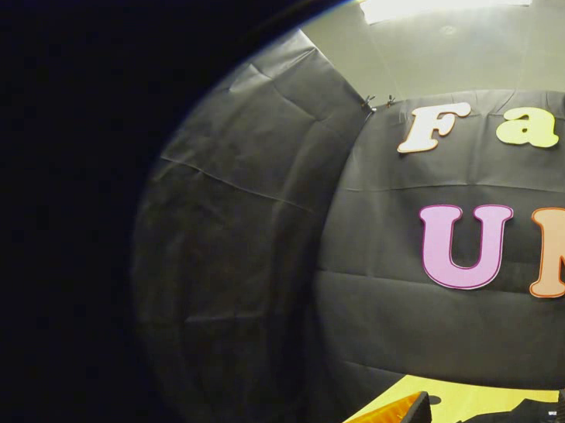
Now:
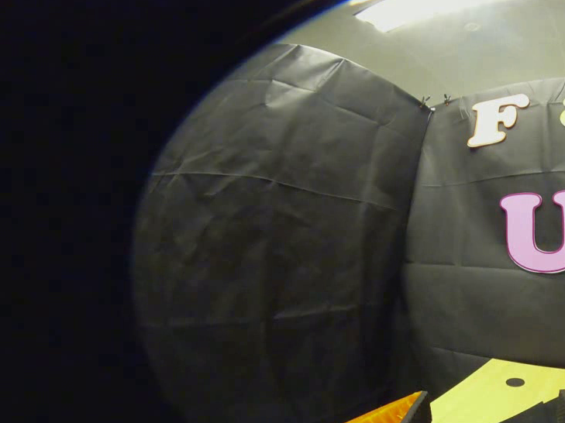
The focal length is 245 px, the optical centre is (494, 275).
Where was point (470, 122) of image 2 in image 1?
[405, 126]
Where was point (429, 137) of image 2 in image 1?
[362, 138]
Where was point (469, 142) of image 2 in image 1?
[399, 147]
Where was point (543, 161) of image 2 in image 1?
[470, 173]
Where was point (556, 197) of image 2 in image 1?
[477, 212]
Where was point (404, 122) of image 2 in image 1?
[341, 120]
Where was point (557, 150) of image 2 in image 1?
[486, 163]
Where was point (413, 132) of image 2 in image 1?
[347, 131]
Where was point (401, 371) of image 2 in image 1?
[316, 385]
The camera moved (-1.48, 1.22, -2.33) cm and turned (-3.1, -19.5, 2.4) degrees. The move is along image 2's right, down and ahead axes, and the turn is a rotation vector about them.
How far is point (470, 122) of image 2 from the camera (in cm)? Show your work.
Same point in image 1: (405, 126)
Lens distortion: too large to triangulate
Depth ≈ 89.8 cm
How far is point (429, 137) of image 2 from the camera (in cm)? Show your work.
Same point in image 1: (362, 138)
Lens distortion: too large to triangulate
Depth ≈ 98.2 cm
